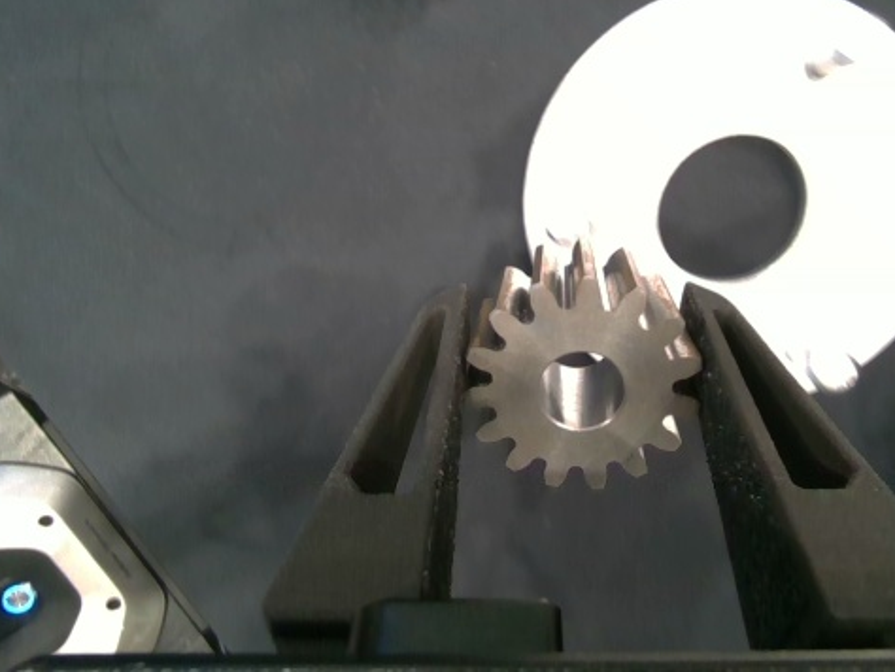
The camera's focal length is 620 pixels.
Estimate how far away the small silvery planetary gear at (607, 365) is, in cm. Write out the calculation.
True size ~ 3.9 cm
Edges: (469, 354), (696, 373)
Size in the image = sqrt((696 - 469)**2 + (373 - 354)**2) = 228 px
Depth = focal length * true size / size in the image = 620 * 3.9 / 228 = 10.6 cm
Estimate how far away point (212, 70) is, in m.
0.222
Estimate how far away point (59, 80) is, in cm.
23.0
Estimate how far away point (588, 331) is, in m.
0.103
